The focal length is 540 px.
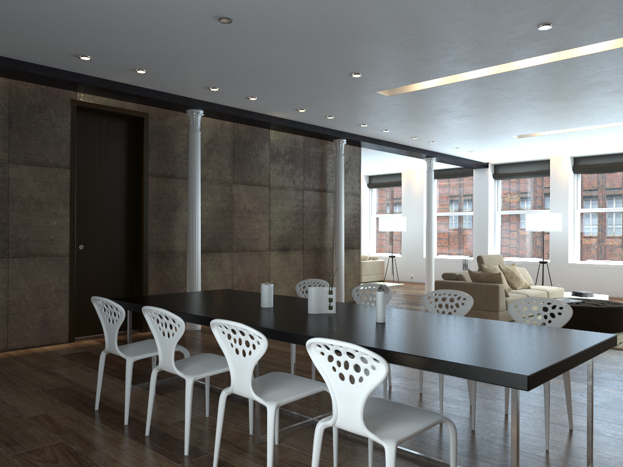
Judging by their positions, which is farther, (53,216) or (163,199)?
(163,199)

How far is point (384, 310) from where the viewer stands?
128 inches

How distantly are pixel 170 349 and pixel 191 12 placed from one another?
8.64 feet

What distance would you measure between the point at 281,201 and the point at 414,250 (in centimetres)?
670

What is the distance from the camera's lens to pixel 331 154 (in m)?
9.49

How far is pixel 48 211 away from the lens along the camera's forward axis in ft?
19.8

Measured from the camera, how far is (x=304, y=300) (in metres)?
4.31

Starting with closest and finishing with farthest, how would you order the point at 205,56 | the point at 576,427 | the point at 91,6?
the point at 576,427 → the point at 91,6 → the point at 205,56

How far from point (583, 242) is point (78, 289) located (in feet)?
33.7

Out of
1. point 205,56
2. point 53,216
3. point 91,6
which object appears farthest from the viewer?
point 53,216

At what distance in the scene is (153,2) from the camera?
4039 mm

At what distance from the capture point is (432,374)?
4.87 meters

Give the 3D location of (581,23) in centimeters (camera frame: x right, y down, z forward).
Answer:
(220, -172, 440)

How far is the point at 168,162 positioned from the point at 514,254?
8.97 metres

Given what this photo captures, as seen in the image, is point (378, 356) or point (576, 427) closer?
point (378, 356)

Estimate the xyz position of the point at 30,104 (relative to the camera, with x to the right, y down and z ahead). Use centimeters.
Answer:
(-307, -141, 589)

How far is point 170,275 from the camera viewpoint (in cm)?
715

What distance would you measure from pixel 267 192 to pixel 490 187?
6.87 metres

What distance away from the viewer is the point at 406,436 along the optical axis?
87.1 inches

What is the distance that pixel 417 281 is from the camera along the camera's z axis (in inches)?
565

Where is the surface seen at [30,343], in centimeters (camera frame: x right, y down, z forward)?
(-307, 120, 589)

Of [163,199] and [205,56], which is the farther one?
[163,199]

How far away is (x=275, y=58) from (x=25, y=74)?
2.61m
